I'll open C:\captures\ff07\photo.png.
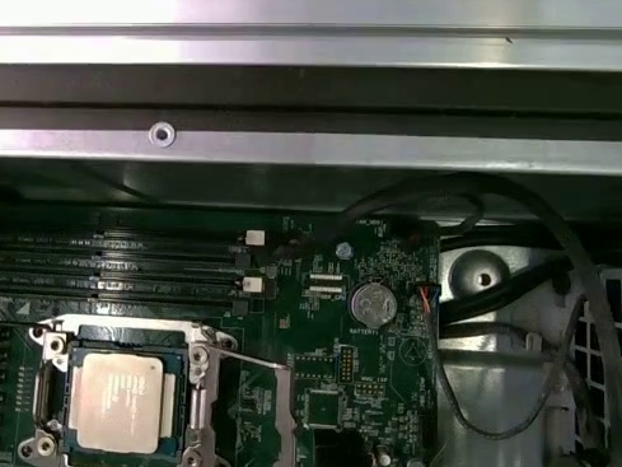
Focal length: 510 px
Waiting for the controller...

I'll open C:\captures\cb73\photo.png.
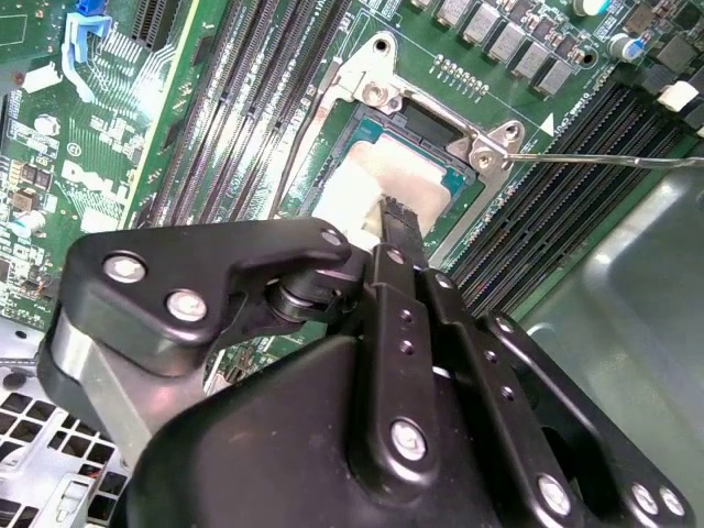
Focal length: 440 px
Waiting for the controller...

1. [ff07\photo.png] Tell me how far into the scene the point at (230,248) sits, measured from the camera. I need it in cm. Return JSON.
{"estimate_cm": 23.2}
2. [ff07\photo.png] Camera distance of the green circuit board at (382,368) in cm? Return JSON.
{"estimate_cm": 23.2}
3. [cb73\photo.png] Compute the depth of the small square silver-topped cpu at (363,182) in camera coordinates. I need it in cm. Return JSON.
{"estimate_cm": 16.0}
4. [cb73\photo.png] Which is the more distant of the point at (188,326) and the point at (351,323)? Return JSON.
{"estimate": "point at (351,323)"}
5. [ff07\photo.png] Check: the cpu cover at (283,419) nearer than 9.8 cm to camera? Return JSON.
{"estimate": false}
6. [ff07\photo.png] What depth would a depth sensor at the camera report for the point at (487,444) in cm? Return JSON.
{"estimate_cm": 23.2}
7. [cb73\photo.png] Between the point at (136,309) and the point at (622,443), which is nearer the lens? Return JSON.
{"estimate": "point at (136,309)"}
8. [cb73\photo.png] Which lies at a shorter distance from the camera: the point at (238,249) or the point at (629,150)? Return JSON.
{"estimate": "point at (238,249)"}
